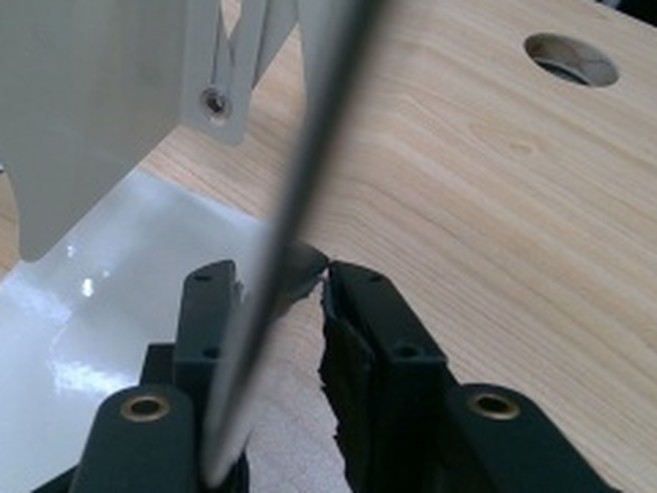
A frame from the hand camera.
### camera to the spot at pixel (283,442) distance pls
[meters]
0.153 meters

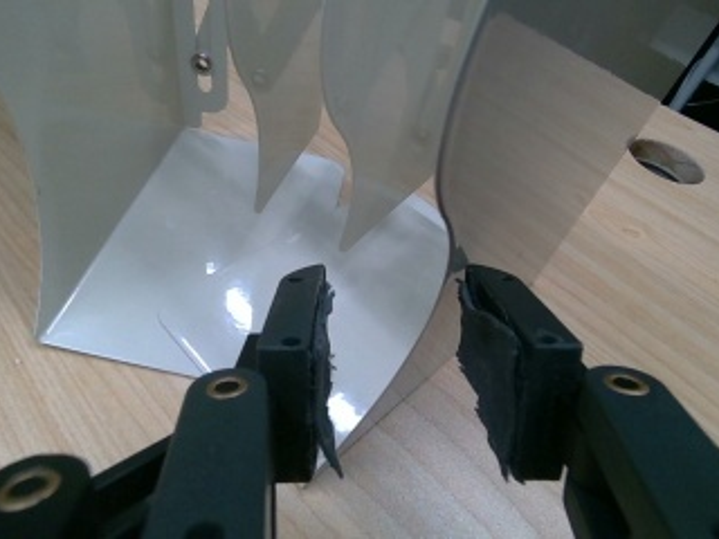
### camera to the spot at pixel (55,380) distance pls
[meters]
0.151 meters

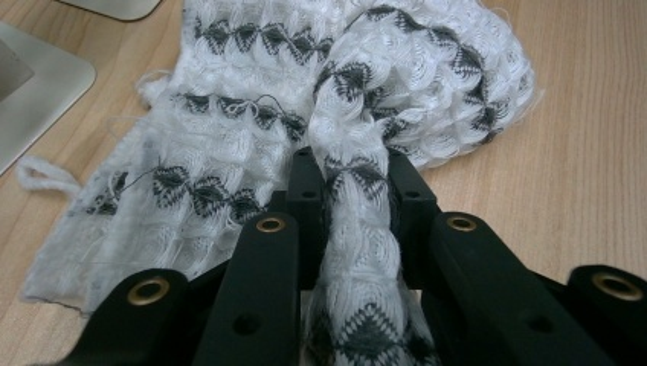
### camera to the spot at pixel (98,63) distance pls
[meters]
0.128 meters

